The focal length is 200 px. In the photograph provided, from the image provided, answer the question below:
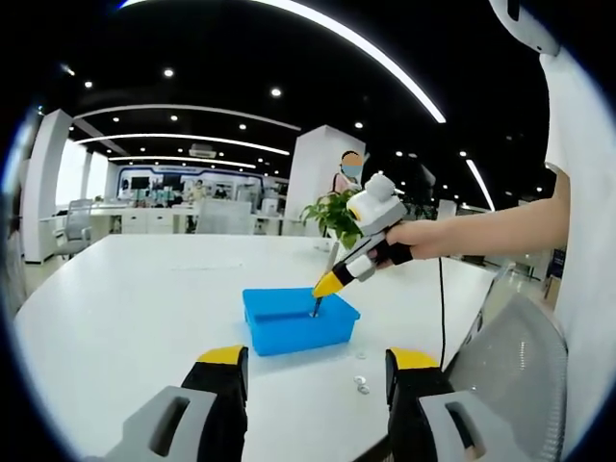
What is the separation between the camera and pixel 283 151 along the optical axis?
173.13 inches

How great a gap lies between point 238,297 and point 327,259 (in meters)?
0.51

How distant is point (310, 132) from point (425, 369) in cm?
381.0

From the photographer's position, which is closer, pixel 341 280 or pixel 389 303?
pixel 341 280

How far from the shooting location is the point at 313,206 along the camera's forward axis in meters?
0.89

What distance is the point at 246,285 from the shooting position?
479 millimetres

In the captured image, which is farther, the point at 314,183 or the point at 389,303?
the point at 314,183

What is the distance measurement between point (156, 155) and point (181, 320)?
5.51m

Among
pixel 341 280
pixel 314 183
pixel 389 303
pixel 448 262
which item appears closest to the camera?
pixel 341 280

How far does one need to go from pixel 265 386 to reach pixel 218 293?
0.897 feet

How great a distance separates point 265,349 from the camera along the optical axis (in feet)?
0.80

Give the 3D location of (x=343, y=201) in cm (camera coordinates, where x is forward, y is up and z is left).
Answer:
(79.6, 19.6, -9.6)

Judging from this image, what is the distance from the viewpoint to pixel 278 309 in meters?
0.36

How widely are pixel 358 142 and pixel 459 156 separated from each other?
1.93 m

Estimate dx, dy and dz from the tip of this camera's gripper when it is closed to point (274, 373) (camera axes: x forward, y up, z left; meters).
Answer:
(0.105, -0.098, 0.060)

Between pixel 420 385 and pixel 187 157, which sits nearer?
pixel 420 385

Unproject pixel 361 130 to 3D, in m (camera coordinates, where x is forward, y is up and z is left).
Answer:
(3.065, 2.108, -0.741)

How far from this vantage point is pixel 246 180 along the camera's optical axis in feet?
14.91

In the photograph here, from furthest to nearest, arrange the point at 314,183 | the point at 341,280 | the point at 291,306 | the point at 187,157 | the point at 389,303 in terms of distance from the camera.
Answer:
1. the point at 187,157
2. the point at 314,183
3. the point at 389,303
4. the point at 291,306
5. the point at 341,280

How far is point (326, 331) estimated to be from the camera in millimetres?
283

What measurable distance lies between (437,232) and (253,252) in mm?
699

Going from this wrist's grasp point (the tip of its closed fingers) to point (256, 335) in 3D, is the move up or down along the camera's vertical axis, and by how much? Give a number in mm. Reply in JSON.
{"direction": "down", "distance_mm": 50}

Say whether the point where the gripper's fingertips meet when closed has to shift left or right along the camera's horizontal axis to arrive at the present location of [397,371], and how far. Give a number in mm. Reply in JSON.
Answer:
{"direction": "right", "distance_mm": 34}

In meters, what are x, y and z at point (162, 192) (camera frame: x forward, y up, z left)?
(3.742, 1.440, 3.851)

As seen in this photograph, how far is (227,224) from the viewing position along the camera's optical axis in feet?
5.38

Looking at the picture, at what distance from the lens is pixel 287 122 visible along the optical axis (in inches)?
122.13

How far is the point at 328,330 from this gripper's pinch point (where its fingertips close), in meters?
0.18
